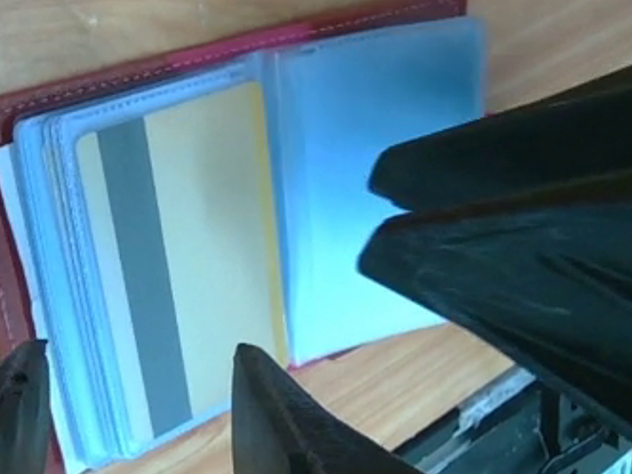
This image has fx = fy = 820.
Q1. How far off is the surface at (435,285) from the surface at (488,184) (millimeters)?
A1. About 40 mm.

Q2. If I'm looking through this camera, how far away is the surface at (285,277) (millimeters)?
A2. About 234 mm.

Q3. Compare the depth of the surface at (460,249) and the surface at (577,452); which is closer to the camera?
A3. The surface at (460,249).

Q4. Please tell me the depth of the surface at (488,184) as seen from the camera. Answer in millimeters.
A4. About 209 mm.

